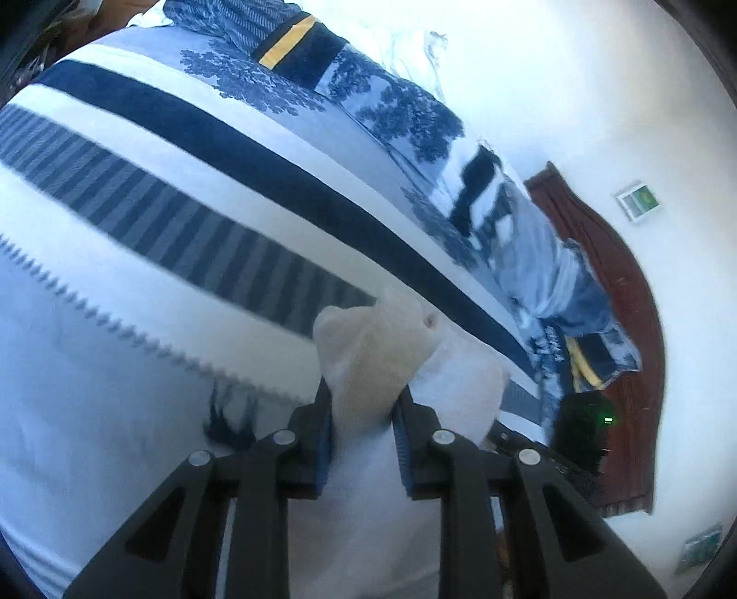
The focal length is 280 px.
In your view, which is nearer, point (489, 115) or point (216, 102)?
point (216, 102)

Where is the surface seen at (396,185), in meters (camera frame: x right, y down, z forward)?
(0.077, -0.283, 0.613)

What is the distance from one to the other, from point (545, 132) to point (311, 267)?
203.5 centimetres

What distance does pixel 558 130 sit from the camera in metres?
1.327

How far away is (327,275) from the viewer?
369 millimetres

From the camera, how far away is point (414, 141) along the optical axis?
2.157 feet

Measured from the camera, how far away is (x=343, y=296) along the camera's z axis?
374mm

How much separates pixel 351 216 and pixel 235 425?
0.359 m

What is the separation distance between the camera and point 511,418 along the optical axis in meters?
0.623

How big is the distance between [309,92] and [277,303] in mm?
557

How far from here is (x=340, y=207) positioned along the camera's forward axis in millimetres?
442

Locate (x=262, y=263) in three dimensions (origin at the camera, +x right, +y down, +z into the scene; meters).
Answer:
(-0.116, -0.050, 0.307)

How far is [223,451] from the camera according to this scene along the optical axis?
204 mm

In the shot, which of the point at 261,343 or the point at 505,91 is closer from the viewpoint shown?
the point at 261,343

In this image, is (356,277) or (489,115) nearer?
(356,277)

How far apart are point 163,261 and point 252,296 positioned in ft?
0.343

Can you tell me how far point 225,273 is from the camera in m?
0.272

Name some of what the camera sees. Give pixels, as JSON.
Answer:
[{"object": "small cream knit garment", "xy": [373, 350]}, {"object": "dark wooden headboard", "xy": [631, 295]}]
